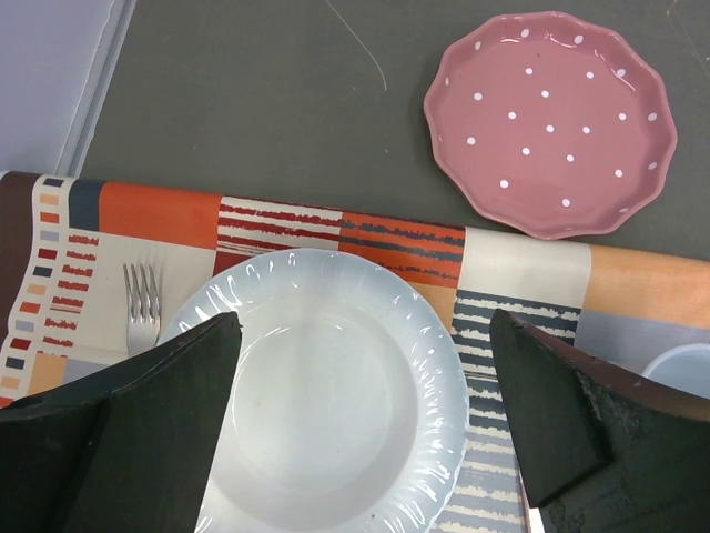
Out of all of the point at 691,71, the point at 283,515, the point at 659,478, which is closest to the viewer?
the point at 659,478

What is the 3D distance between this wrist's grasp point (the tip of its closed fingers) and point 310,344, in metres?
0.165

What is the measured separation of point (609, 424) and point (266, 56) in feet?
1.268

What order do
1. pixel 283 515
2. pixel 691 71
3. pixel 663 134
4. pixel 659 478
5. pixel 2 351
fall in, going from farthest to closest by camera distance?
pixel 691 71 > pixel 663 134 > pixel 2 351 > pixel 283 515 > pixel 659 478

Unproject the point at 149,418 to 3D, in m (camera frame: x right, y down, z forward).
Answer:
(-0.044, 0.031, 0.090)

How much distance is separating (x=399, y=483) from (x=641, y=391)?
0.221 m

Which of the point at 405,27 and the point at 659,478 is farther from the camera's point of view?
the point at 405,27

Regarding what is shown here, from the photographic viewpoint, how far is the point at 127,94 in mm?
366

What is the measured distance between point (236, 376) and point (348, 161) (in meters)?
0.187

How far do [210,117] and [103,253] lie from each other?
139mm

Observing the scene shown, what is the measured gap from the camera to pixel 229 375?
0.457 ft

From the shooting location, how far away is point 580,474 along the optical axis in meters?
0.087

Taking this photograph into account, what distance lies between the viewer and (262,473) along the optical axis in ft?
0.931

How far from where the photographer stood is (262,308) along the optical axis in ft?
0.972

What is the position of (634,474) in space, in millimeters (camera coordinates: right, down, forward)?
(44, 33, 69)

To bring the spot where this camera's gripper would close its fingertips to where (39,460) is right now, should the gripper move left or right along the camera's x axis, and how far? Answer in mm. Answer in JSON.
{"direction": "left", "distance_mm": 46}

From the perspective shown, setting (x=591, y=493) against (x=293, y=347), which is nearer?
(x=591, y=493)

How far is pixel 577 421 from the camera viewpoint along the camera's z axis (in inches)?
3.44

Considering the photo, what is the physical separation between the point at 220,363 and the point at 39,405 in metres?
0.060

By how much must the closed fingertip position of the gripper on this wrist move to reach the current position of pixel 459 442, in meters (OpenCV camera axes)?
(0.061, 0.090, 0.120)

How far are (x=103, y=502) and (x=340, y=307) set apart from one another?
22.8 cm

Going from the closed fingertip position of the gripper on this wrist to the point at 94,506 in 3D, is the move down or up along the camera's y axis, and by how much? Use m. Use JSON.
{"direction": "down", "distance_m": 0.022}

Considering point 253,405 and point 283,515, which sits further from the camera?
point 253,405

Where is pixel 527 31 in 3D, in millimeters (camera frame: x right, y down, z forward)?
(141, -199, 364)

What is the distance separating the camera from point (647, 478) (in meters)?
0.066

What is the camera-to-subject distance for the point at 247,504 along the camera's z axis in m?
0.271

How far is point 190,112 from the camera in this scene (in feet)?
1.189
